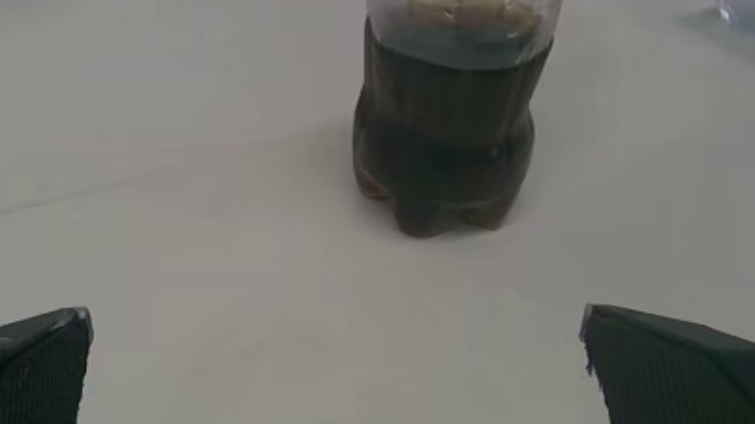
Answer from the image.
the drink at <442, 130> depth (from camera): 23.2 centimetres
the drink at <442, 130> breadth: 5.9 centimetres
